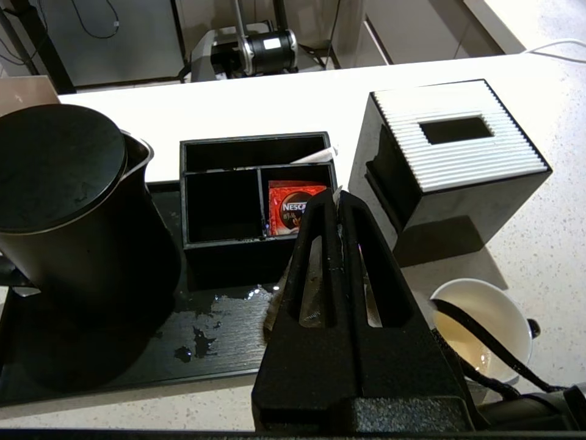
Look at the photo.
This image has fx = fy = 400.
The camera depth at the cup at (484,323) is 356 millimetres.
The cup at (484,323) and the red packet at (290,208) are 223 millimetres apart.
The distance from the camera to the spot at (249,62) is 1369 millimetres.
The distance of the black tray at (94,379) from the kettle at (58,208) is about 194 millimetres.
Depth-wise, of the kettle at (58,208) and the red packet at (290,208), the nearer is the kettle.
